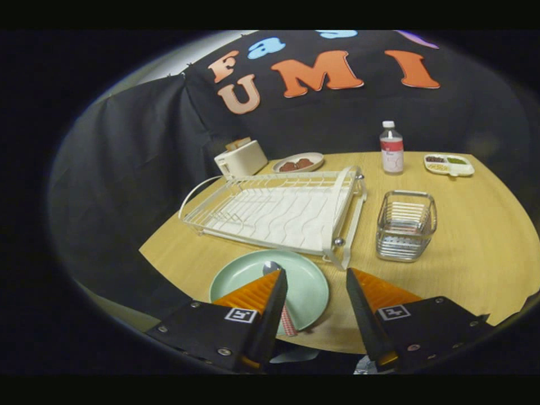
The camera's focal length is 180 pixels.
In this image, the depth of the surface at (287, 176) is roughly 50 centimeters.
In this image, the depth of the surface at (175, 255) is roughly 49 centimeters.
Looking at the surface at (366, 238) and the surface at (417, 158), the one further back is the surface at (417, 158).
Seen from the camera, the surface at (318, 172) lies at a depth of 44 centimeters.
The direct distance between the surface at (167, 224) and the surface at (417, 158) works out to 100 centimeters.
In this image, the depth of the surface at (250, 311) is roughly 8 centimeters.
From where the picture was taken, the surface at (167, 224) is about 71 centimeters away.
